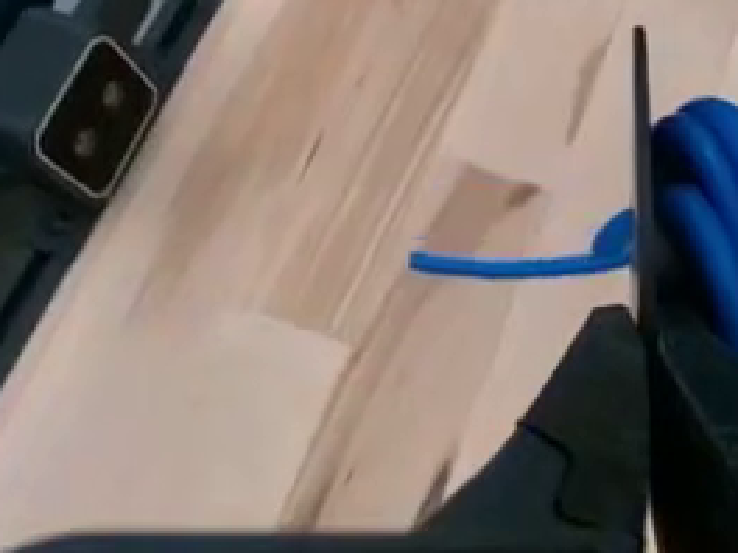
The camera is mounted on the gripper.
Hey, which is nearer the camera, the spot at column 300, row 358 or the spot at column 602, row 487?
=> That would be the spot at column 602, row 487.
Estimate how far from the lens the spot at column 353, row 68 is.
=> The depth is 32.9 cm.
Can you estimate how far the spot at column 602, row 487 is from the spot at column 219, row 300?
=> I'd say 25.5 cm.
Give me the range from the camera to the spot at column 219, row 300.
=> I'd say 31.1 cm.
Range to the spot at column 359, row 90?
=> About 32.6 cm.
